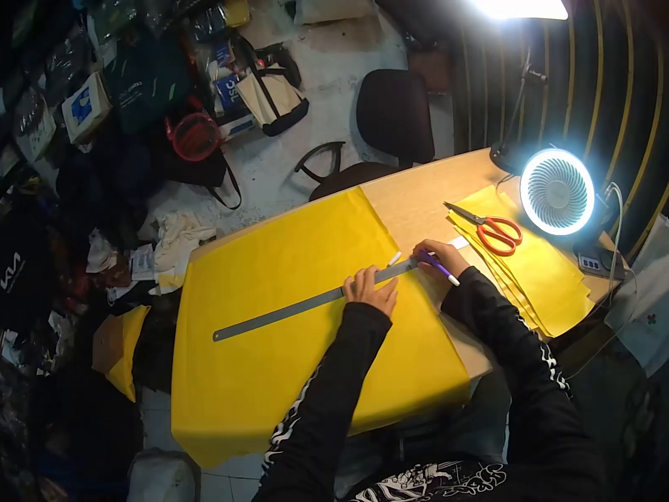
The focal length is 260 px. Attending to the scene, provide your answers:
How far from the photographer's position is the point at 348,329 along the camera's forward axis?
0.40m

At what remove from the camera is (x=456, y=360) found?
0.37 m

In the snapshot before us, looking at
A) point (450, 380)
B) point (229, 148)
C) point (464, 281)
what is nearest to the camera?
point (450, 380)

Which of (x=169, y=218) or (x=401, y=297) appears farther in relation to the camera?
(x=169, y=218)

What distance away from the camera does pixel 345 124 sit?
1.24m

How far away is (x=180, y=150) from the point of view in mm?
915

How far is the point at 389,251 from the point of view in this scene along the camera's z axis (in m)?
0.55

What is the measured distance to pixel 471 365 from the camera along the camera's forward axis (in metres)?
0.36

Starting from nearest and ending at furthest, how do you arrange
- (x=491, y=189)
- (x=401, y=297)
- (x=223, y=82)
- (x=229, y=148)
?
(x=401, y=297), (x=491, y=189), (x=223, y=82), (x=229, y=148)

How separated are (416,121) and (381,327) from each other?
2.989ft

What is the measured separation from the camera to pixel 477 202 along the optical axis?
56.3 cm

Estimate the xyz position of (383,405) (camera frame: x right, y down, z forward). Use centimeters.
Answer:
(8.0, 24.8, 35.5)

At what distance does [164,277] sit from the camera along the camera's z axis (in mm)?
1301

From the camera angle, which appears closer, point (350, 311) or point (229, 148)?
point (350, 311)

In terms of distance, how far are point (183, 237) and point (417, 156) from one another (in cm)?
142.4

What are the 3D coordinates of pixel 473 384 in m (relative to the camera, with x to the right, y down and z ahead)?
(0.419, 0.394, 0.610)

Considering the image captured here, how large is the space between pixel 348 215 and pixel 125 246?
1.61 meters

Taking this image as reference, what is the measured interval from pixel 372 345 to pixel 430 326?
112mm

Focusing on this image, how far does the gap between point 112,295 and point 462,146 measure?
8.048ft

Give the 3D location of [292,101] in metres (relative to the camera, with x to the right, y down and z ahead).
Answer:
(-0.181, -0.651, 0.970)

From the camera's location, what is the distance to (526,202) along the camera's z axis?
0.45m

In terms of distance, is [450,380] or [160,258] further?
[160,258]

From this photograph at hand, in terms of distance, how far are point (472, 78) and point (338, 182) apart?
35.13 inches
